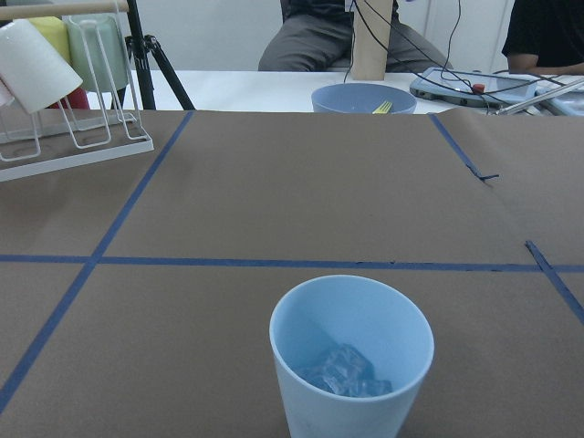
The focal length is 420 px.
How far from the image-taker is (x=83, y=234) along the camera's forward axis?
0.411 metres

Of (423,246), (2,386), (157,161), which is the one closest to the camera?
(2,386)

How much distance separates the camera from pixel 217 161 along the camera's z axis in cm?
54.8

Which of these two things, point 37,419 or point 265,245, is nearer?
point 37,419

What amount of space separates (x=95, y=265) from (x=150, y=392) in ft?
0.490

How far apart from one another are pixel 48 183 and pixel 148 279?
0.235 m

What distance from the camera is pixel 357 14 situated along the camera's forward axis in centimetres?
117.0

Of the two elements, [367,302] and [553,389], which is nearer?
[367,302]

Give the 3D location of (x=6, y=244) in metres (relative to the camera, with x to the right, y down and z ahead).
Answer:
(-0.268, 0.021, 0.397)

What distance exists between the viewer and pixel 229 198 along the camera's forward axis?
0.472 metres

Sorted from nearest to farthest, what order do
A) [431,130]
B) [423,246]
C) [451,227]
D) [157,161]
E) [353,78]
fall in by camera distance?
[423,246], [451,227], [157,161], [431,130], [353,78]

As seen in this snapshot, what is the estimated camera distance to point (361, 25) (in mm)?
1174

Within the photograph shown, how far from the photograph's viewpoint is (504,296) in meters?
0.343

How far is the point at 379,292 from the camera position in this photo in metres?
0.229

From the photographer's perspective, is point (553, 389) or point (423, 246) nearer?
point (553, 389)

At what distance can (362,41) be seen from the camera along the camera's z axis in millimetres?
1196

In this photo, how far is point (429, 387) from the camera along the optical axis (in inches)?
10.71

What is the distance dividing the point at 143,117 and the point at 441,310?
1.826 feet

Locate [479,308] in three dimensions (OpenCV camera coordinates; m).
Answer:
(0.146, 0.068, 0.331)

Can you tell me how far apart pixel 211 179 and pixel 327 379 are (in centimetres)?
32.9

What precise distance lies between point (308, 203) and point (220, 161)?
0.498 feet

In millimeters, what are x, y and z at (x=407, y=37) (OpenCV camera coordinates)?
(393, -628, 1449)

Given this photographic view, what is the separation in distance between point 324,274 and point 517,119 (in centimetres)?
51.9
